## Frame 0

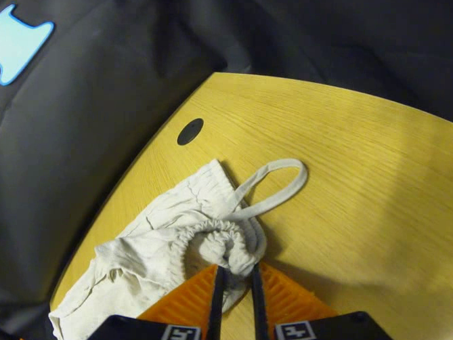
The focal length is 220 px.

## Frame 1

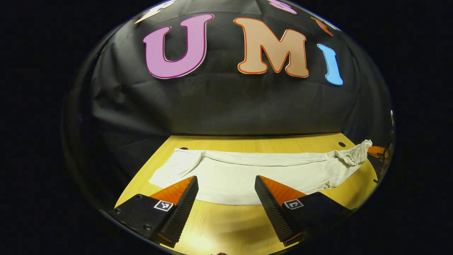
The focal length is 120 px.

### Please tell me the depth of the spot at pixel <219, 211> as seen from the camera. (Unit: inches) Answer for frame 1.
5.8 in

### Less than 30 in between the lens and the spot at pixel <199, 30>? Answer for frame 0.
yes

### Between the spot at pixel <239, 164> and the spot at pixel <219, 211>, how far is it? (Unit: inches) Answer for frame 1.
5.2 in

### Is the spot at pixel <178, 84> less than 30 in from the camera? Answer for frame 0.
yes

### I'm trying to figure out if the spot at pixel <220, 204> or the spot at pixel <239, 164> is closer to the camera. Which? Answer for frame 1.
the spot at pixel <220, 204>

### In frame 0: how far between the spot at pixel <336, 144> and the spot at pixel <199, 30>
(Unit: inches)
17.3 in

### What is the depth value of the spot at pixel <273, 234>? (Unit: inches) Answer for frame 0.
6.0 in

